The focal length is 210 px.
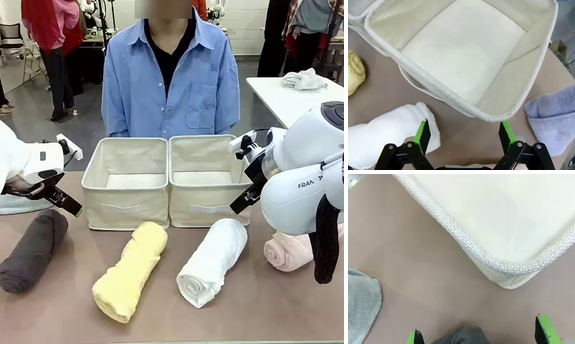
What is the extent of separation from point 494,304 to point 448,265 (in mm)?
73

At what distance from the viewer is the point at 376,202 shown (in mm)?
296

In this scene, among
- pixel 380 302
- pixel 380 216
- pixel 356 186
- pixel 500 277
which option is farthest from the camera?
pixel 356 186

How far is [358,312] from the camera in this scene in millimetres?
237

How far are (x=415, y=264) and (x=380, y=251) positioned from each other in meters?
0.06

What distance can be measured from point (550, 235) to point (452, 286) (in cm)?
13.4

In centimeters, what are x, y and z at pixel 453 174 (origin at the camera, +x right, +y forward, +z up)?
(-1.0, 27.1, 11.8)

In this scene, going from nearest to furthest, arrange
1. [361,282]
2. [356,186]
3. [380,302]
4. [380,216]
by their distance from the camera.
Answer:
1. [361,282]
2. [380,302]
3. [380,216]
4. [356,186]

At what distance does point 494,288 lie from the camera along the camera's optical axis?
241mm

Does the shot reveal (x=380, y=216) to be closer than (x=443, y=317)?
No

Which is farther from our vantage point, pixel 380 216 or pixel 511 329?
pixel 380 216

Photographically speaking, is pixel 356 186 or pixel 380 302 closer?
pixel 380 302

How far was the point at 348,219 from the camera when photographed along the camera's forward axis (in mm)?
305

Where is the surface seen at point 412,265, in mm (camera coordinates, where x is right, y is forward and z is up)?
(-64, 267, -8)

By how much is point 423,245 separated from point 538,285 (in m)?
0.15

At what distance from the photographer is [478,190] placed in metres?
0.26

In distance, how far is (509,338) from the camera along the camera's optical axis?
0.23 m

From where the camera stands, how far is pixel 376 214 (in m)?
0.29

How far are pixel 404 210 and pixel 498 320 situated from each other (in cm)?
19.5

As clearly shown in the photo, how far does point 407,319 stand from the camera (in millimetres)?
258

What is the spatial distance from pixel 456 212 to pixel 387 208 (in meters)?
0.11

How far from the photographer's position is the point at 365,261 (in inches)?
11.21

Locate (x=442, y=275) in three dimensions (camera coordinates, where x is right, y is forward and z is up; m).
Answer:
(-0.023, 0.257, -0.020)
